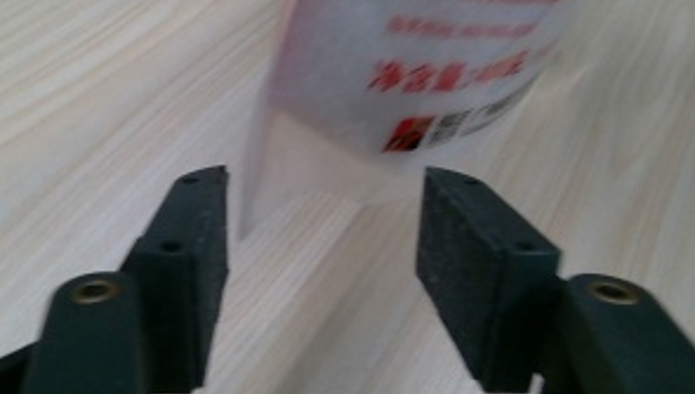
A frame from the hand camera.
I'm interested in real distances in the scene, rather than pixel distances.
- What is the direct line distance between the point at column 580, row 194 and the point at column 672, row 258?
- roughly 0.038 m
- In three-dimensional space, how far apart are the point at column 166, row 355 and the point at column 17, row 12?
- roughly 0.202 m
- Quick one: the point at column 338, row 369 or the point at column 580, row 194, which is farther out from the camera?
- the point at column 580, row 194
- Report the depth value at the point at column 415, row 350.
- roughly 0.157 m
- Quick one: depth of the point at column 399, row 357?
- roughly 0.155 m
